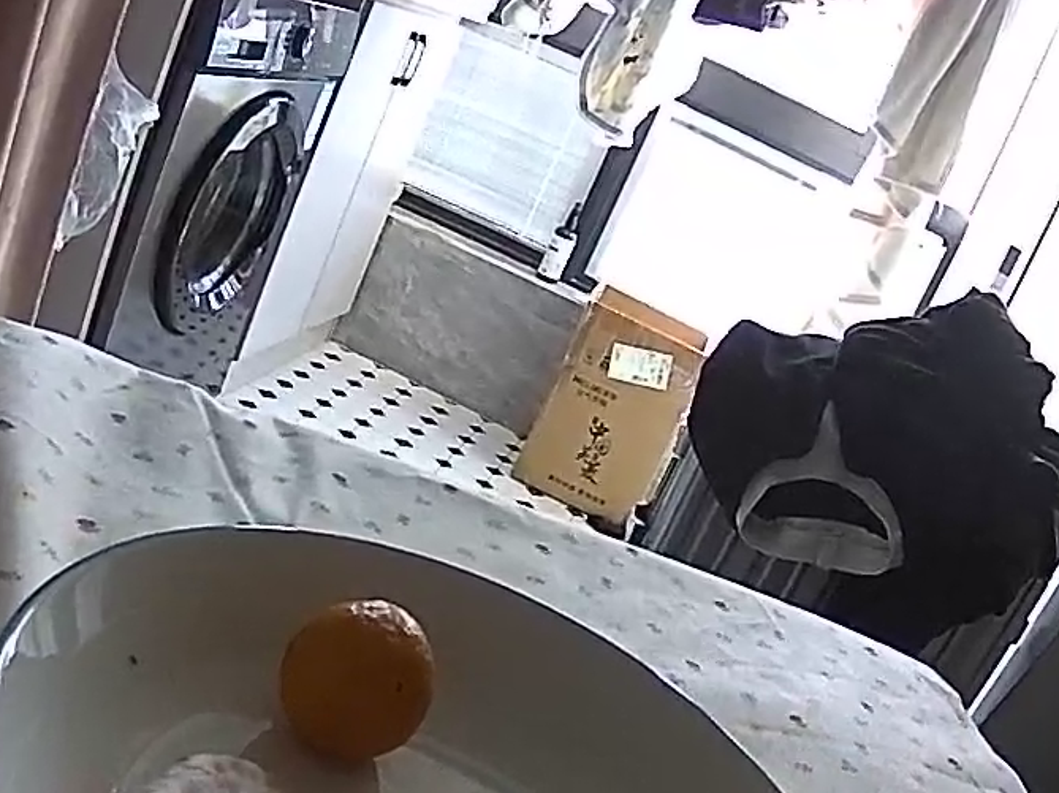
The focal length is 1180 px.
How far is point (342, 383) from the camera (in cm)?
260.8
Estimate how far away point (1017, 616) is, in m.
1.13
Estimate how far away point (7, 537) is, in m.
0.32
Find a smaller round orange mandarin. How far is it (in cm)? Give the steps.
Position in the image: (358, 679)
Edges: (283, 723), (428, 639)
Span in the image = √((428 - 283)² + (723 - 639)²) = 168 px
True span ≈ 4.1 cm
Depth = focal length × true span / span in the image = 1180 × 4.1 / 168 = 28.8 cm
